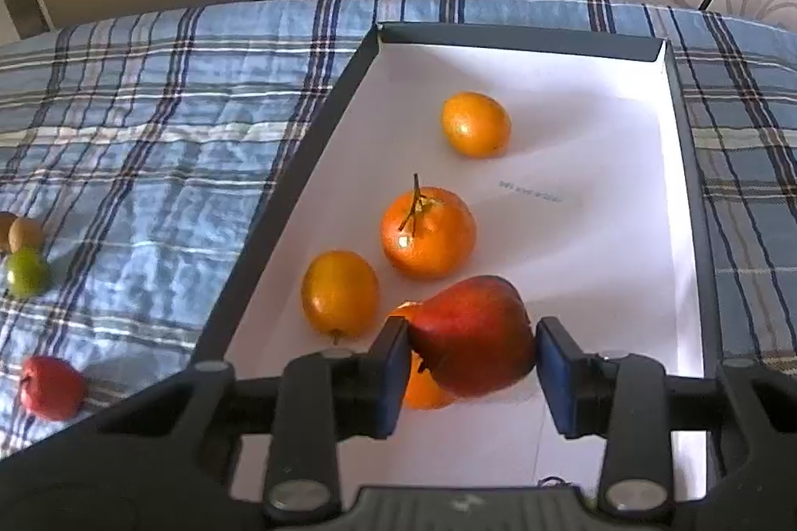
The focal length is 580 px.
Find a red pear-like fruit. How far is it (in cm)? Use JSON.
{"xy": [477, 338], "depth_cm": 12.4}
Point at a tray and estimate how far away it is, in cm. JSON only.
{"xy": [276, 226], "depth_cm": 22.9}
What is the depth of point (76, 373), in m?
0.200
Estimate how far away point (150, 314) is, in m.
0.234
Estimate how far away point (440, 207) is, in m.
0.228
